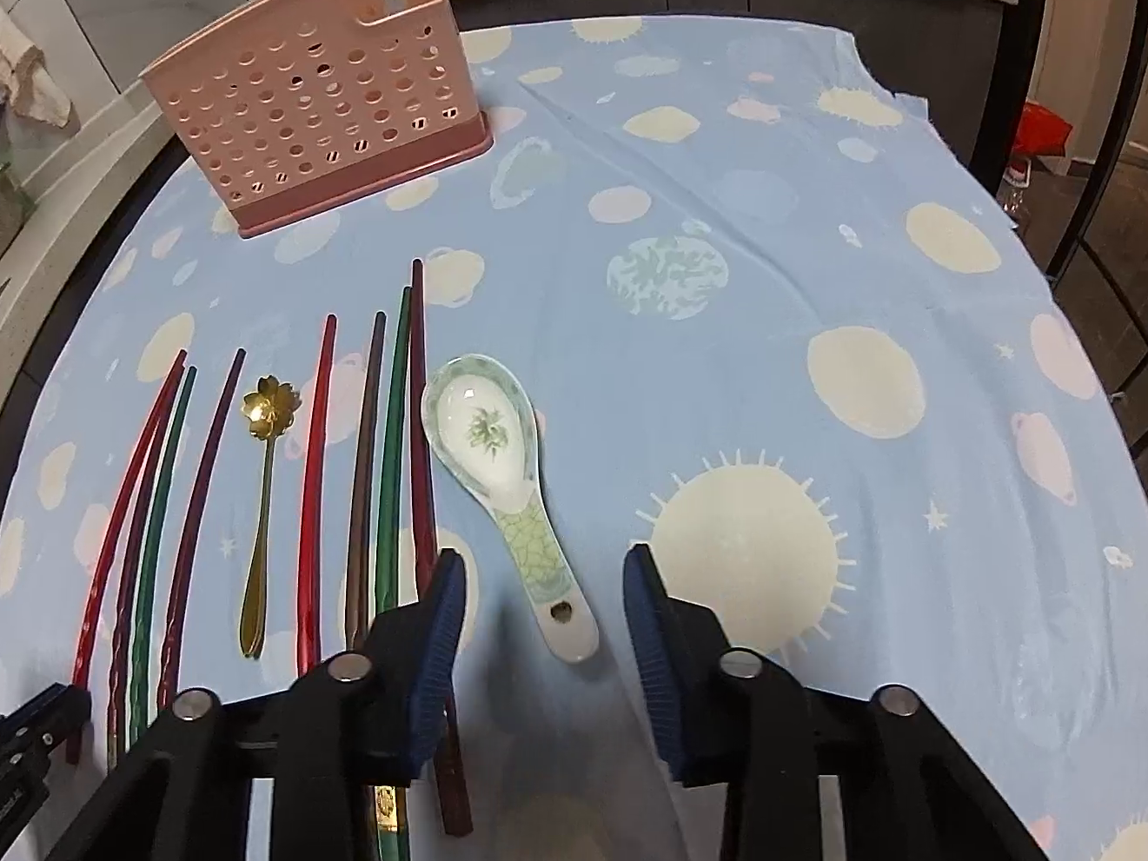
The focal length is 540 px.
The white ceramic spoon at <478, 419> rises 2.1 centimetres from the table.
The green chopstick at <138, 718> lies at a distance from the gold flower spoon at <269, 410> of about 15.2 centimetres.
